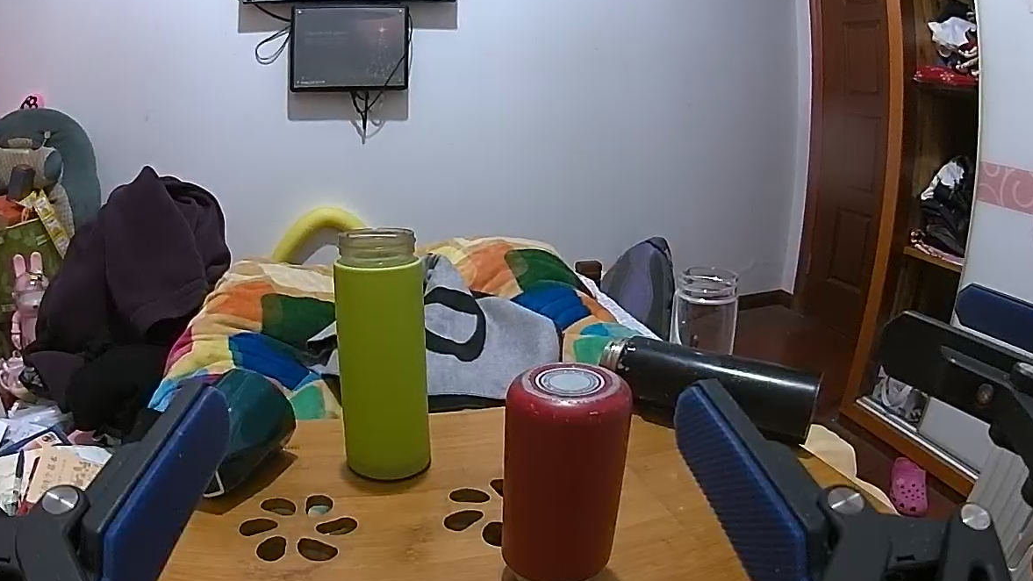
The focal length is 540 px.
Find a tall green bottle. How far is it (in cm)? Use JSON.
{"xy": [377, 268], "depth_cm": 34.8}
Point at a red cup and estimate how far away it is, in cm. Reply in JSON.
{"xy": [568, 411], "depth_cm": 22.2}
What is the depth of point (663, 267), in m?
1.947
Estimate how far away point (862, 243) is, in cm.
191.7
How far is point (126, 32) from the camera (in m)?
1.592
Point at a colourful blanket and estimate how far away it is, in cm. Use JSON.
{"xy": [261, 316], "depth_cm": 88.5}
